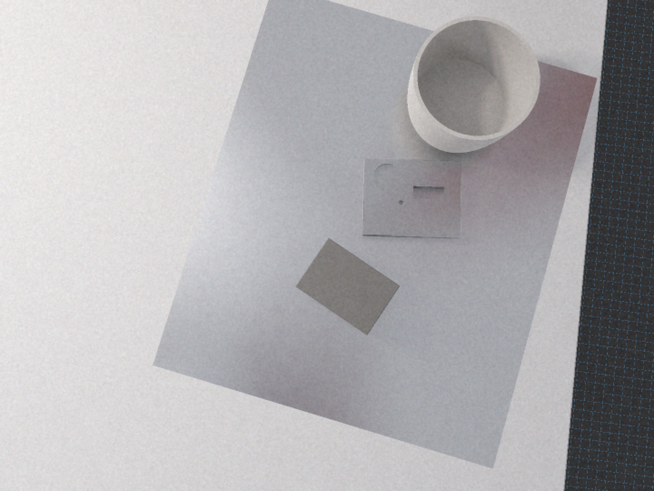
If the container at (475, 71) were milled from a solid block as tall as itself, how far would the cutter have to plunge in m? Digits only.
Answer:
0.079
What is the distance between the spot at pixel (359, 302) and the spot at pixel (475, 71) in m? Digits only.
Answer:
0.305
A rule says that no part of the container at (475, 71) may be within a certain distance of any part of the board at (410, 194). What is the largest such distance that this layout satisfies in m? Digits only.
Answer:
0.010
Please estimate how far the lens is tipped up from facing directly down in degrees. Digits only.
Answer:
4
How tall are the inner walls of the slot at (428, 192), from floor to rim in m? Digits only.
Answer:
0.014
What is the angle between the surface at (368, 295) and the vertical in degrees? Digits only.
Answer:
90
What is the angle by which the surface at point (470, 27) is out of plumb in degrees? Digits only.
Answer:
1
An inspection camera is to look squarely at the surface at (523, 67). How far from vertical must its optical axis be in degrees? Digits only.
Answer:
88
